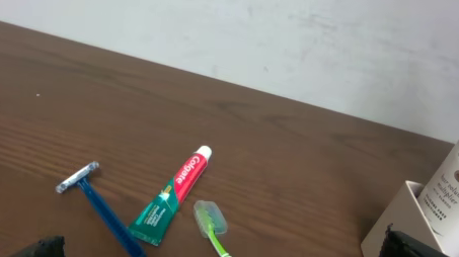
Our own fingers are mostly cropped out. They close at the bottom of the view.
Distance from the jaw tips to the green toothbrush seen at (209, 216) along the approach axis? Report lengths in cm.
About 17.9 centimeters, forward only.
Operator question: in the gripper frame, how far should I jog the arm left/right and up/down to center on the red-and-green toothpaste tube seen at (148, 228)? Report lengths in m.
You'd move 0.060 meters left and 0.129 meters down.
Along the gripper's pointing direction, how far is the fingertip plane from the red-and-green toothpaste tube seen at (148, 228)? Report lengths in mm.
Estimated 152 millimeters.
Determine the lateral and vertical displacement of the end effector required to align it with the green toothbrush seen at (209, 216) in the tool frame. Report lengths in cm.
Shift 0.7 centimeters left and 13.8 centimeters down.
